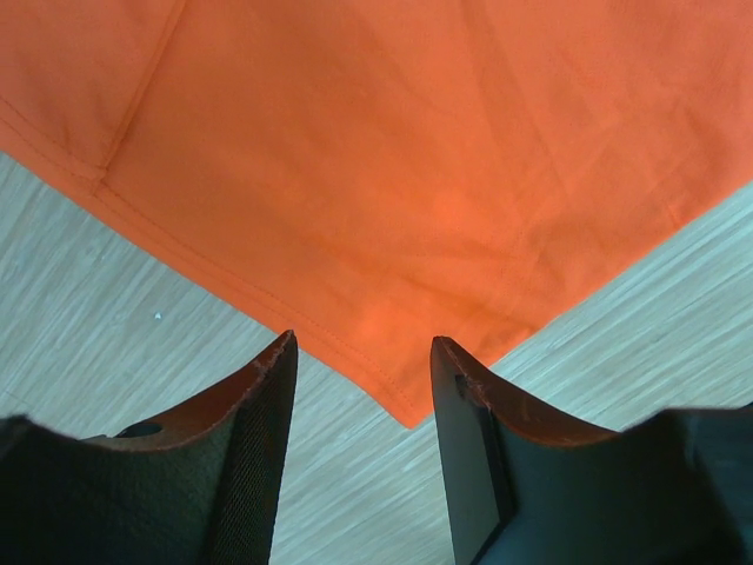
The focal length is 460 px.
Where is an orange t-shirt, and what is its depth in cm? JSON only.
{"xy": [385, 175], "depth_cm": 19.7}
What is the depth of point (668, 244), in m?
0.221
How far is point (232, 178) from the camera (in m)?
0.195
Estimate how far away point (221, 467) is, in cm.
7.2
